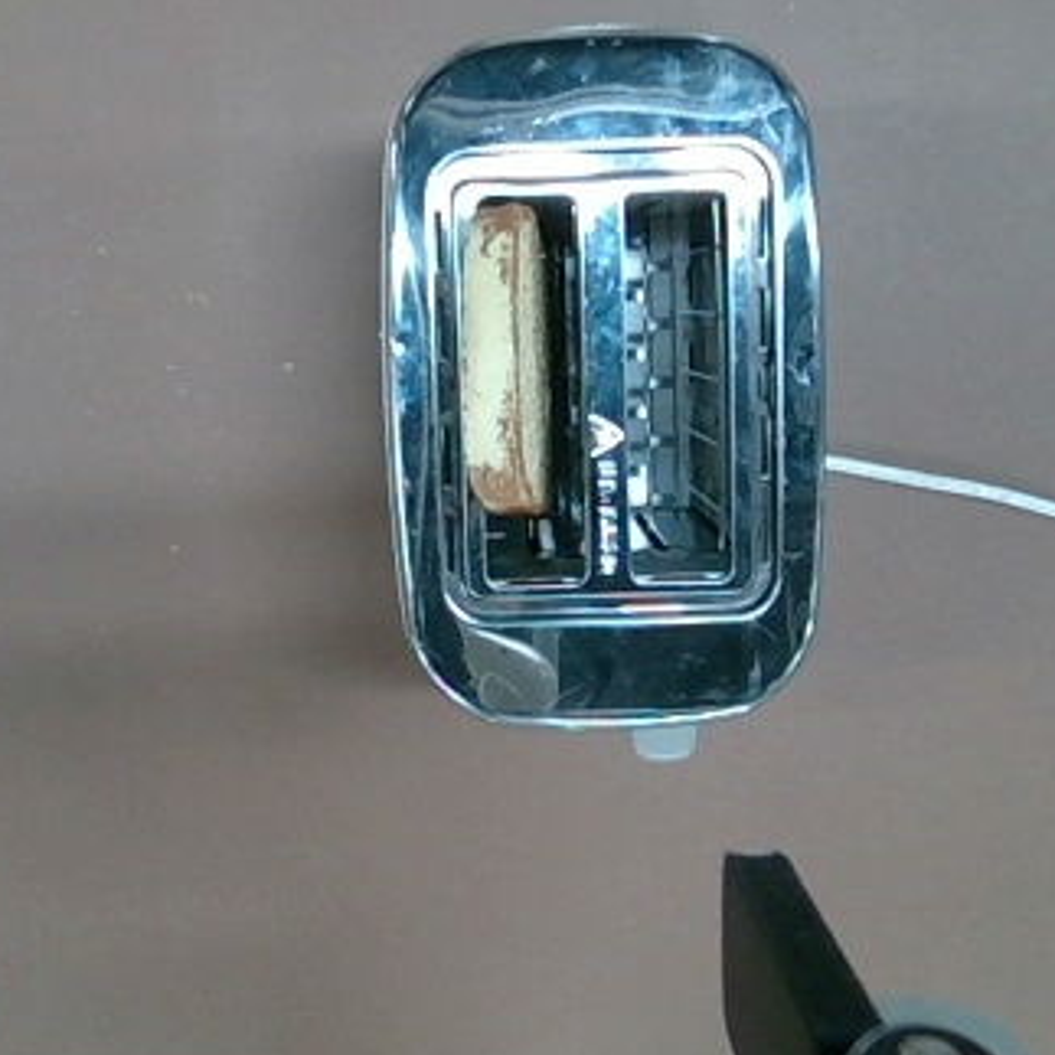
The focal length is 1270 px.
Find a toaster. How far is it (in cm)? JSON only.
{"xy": [605, 449], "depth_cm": 44.7}
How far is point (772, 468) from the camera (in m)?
0.450
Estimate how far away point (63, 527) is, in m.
0.645
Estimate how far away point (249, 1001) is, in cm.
66.5
